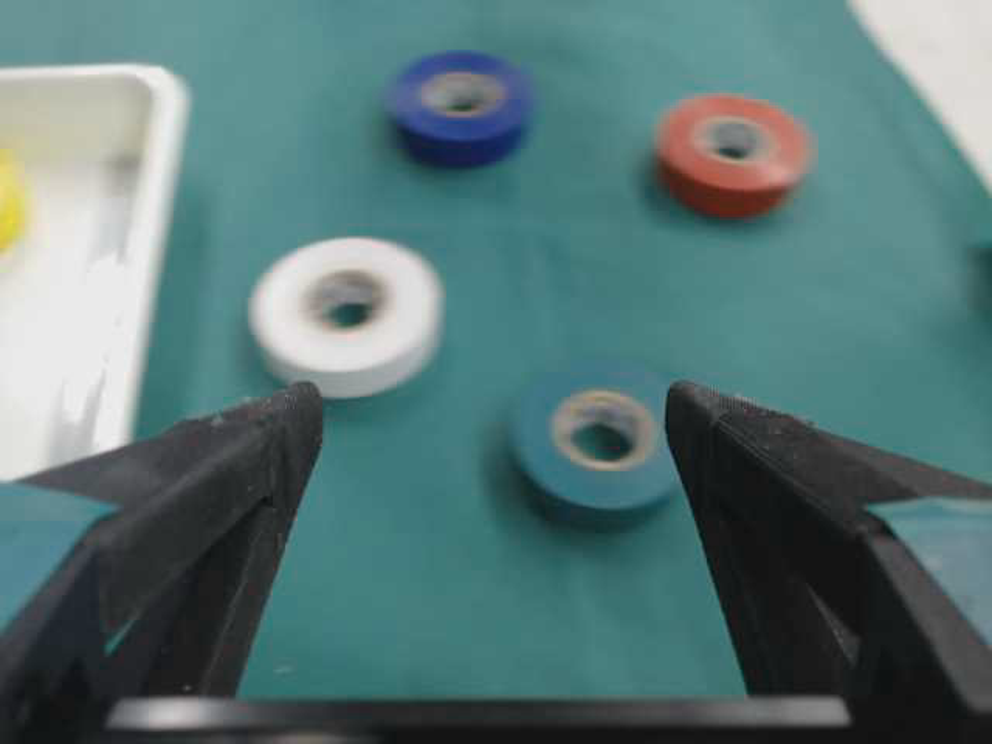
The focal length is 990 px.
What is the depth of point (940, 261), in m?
0.475
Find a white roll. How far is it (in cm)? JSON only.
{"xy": [346, 310], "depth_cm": 43.9}
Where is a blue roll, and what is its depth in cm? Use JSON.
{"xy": [459, 104], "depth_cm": 52.0}
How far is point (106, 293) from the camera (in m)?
0.441
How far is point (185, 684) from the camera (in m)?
0.123
